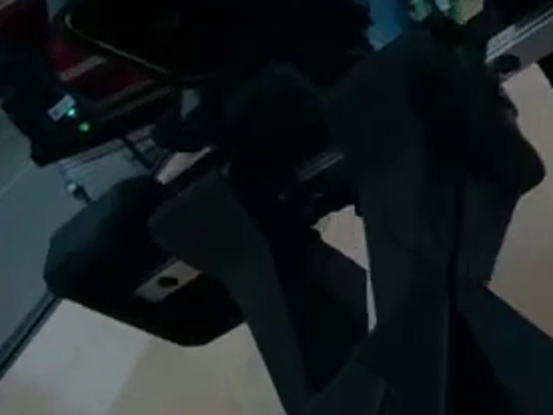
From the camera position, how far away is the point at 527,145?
156 millimetres

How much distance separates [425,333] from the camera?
0.080 metres

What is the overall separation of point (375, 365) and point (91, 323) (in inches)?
13.37

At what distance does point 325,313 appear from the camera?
15.6cm

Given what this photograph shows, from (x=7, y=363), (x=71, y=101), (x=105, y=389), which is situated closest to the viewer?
(x=105, y=389)

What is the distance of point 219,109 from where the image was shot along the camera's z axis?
6.57 inches

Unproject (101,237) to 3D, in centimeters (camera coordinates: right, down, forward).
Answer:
(-4.8, 0.8, 19.2)

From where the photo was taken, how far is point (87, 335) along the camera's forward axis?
380mm

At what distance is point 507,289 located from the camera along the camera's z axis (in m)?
0.220

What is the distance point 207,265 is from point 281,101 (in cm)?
4.7

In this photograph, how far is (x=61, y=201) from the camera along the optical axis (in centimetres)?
339.5

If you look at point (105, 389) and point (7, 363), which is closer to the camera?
point (105, 389)

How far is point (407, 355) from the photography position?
74 mm

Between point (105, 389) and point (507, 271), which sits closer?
point (507, 271)

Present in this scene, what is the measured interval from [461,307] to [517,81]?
267 mm

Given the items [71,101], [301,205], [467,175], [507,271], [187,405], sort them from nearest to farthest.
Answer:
[467,175] < [301,205] < [507,271] < [187,405] < [71,101]

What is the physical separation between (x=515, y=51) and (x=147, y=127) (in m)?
0.587

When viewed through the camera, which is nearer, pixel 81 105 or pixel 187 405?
pixel 187 405

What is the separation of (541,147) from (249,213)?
0.162 meters

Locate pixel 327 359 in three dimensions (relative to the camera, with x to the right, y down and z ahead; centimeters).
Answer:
(1.2, 3.4, 14.6)

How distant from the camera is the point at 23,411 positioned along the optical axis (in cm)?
35.4

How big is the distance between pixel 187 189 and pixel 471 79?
79 millimetres

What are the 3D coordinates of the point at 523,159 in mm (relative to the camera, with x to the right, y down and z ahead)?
(61, -12, 155)
